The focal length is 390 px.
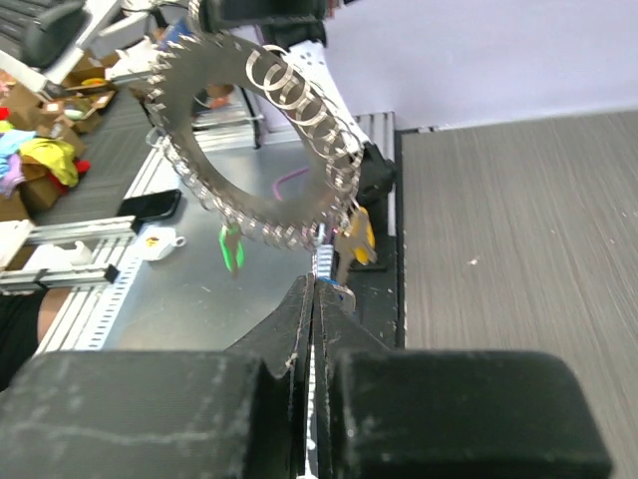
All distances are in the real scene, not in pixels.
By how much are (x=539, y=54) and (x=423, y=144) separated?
0.855 feet

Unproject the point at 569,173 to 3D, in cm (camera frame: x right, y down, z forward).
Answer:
(40.5, -10.7, 62.8)

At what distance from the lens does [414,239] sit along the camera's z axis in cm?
61.8

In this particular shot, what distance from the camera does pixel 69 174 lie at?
2465mm

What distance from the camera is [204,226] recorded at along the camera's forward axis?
0.74 meters

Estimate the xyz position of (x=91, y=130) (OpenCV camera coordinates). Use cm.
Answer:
(-177.5, -84.2, 299.1)

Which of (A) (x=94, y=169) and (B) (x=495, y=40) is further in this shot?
(A) (x=94, y=169)

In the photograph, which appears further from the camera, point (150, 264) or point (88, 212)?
point (88, 212)

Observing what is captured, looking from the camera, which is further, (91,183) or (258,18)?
(91,183)

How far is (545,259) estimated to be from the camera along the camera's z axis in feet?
1.78

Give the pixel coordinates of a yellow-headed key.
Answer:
(360,239)

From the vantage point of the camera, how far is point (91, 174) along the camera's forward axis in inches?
101.21

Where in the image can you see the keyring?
(213, 85)

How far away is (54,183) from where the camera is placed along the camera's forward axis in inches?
96.14

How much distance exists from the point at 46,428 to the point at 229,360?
0.58 inches

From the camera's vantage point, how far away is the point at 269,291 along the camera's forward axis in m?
0.61

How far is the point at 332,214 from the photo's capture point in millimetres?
248

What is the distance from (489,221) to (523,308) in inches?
6.10

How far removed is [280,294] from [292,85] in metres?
0.44
